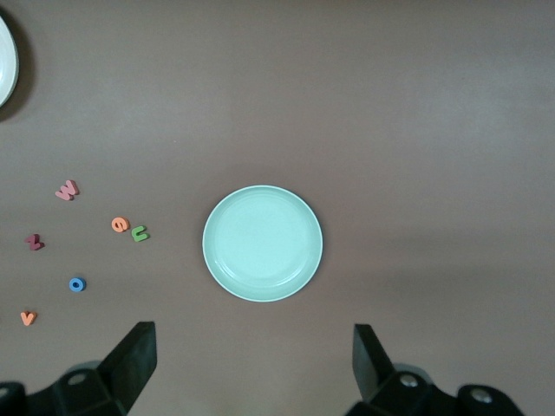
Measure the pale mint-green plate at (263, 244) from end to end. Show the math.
Real size ≈ 19.7 cm
Opposite edges: (203, 243), (322, 243)
Apparent size = 322 − 203 = 119 px
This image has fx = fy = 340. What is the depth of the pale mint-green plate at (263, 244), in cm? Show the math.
Depth = focal length × real size ÷ apparent size = 340 × 19.7 ÷ 119 = 56.3 cm
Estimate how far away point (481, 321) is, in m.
0.594
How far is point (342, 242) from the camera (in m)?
0.577
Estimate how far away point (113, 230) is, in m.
0.582
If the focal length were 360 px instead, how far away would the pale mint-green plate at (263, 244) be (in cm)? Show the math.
Depth = focal length × real size ÷ apparent size = 360 × 19.7 ÷ 119 = 59.6 cm
